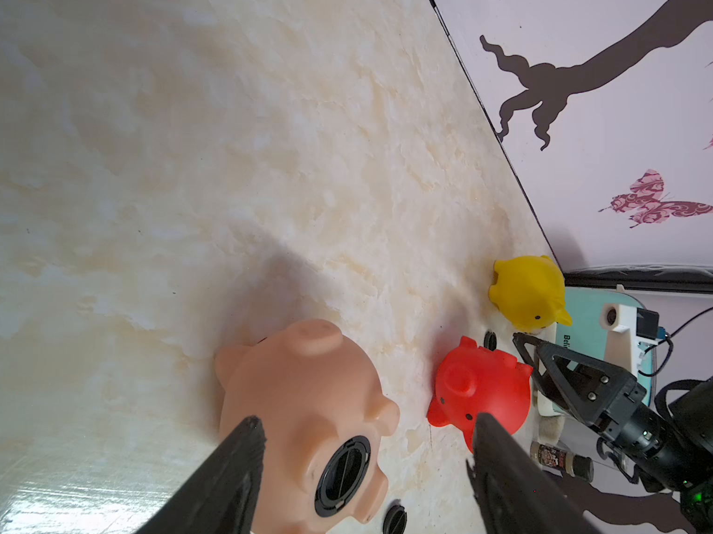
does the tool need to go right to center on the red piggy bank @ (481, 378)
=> Yes.
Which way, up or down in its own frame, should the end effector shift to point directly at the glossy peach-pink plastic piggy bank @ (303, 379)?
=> Down.
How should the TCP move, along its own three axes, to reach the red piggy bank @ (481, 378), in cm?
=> 13.5 cm to the right / 19.1 cm down / 20.1 cm forward.
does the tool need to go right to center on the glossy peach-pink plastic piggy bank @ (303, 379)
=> No.
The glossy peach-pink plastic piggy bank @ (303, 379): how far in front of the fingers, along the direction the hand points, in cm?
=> 6.2 cm.
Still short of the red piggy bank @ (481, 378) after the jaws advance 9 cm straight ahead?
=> Yes.
